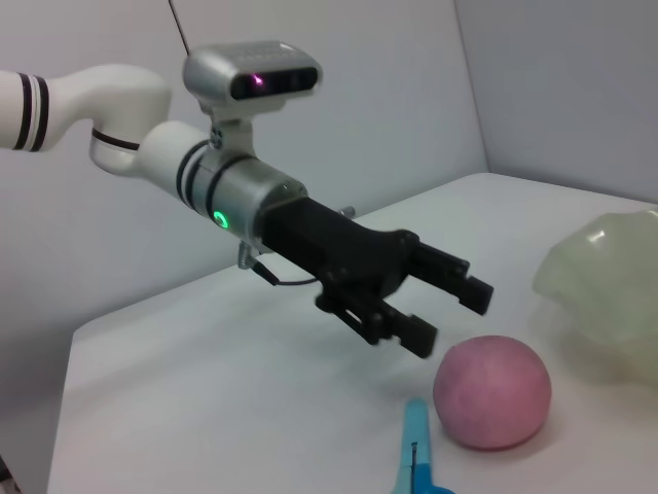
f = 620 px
Which of pixel column 129, row 316 or pixel column 618, row 449 is the shorter distance from the camera?
1) pixel column 618, row 449 2) pixel column 129, row 316

1)

Which of pixel column 171, row 413 or pixel column 579, row 25 is the shorter distance from the camera?
1) pixel column 579, row 25 2) pixel column 171, row 413

2)

quick q: pixel column 156, row 68 under 100 cm from the cam?
1) Yes 2) No

1)

How far is pixel column 476, row 40 from where the picture was taken?
1) 85.6 cm 2) 176.1 cm

1)

dist pixel column 129, row 316 to pixel column 156, row 68?
1) 59.2 cm 2) 30.4 cm 3) 115.4 cm 4) 224.9 cm

2)

Range to pixel column 114, row 211?
1) 78.6 cm 2) 153.0 cm

1)

